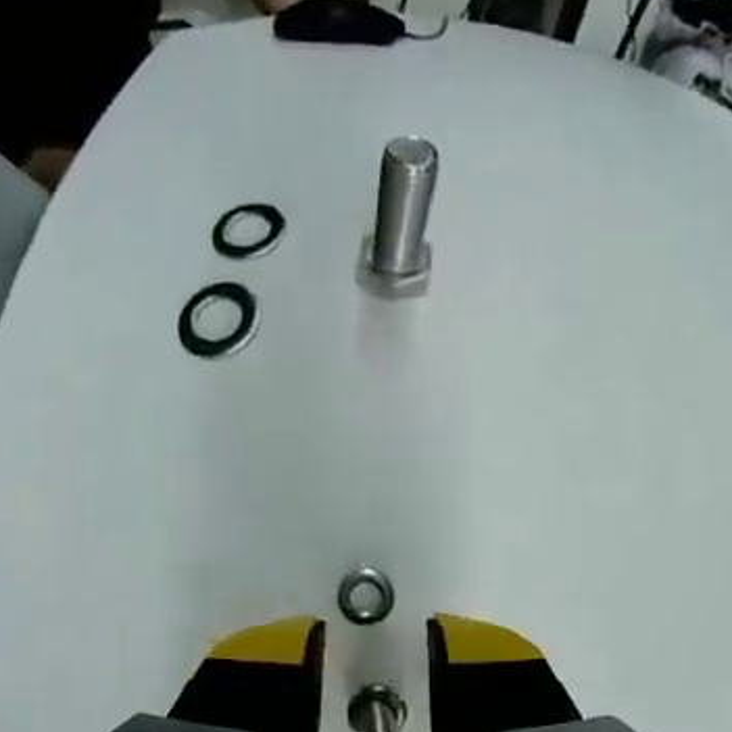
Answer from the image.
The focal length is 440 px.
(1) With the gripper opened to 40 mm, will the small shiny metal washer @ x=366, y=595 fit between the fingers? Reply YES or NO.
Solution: YES
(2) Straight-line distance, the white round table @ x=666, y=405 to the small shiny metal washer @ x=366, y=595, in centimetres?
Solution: 16.2 cm
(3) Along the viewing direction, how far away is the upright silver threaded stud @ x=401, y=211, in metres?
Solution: 0.140 m
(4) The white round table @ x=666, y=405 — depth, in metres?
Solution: 0.171 m
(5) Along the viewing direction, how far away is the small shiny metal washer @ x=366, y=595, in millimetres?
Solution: 147 mm
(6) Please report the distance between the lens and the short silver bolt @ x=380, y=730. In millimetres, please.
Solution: 104 mm
